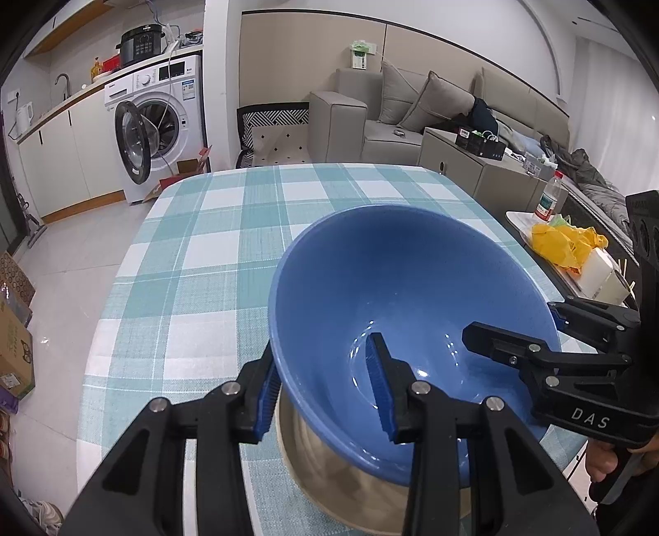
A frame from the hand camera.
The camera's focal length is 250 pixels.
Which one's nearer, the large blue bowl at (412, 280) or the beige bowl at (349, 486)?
the beige bowl
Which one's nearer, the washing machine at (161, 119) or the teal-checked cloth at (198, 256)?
the teal-checked cloth
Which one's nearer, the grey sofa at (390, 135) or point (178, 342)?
point (178, 342)
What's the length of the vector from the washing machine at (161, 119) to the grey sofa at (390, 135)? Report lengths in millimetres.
roughly 1285 mm
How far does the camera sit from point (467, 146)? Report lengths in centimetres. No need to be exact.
roughly 71 cm
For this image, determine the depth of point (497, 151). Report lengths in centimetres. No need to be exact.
roughly 70 cm
